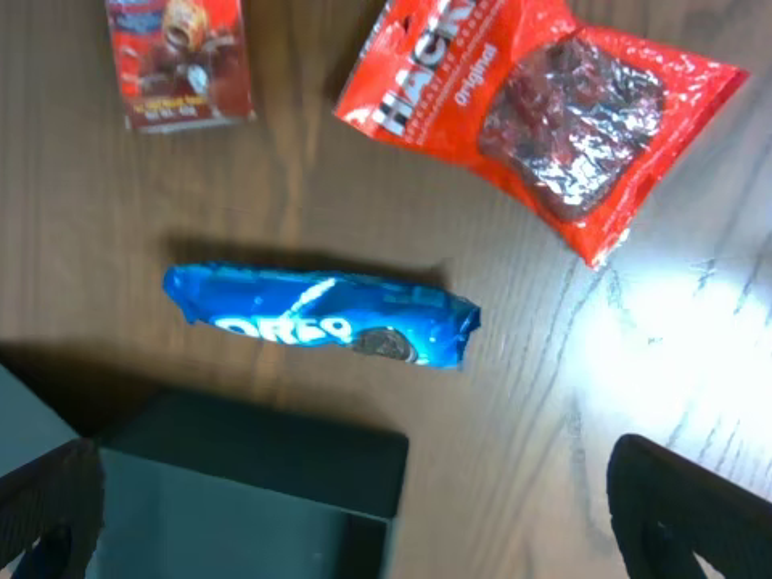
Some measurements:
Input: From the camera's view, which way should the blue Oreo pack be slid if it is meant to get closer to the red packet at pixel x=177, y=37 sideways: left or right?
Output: Left
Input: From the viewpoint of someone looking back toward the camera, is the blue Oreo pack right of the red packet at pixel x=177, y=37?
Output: No
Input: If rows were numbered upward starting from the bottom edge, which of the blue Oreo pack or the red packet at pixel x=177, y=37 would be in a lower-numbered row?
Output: The blue Oreo pack
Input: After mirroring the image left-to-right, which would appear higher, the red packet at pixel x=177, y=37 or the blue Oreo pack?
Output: The red packet
